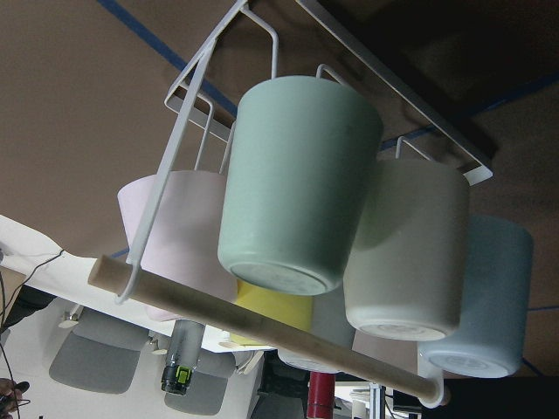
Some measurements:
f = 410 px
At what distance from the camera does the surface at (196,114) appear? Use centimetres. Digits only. 32.0
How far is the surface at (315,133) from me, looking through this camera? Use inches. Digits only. 6.8
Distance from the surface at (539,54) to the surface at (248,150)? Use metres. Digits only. 0.194
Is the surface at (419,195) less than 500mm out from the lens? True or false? True.
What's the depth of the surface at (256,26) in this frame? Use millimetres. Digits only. 254
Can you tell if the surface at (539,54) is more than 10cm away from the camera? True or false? True.
